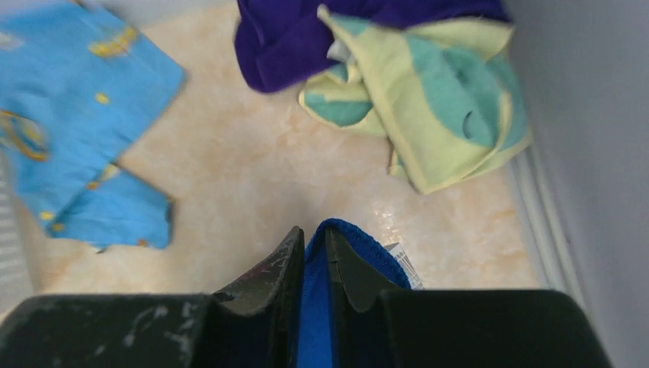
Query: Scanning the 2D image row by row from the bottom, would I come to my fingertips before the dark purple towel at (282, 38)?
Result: Yes.
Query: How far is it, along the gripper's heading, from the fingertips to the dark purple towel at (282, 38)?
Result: 261 millimetres.
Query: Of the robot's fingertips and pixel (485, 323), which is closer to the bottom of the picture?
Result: Pixel (485, 323).
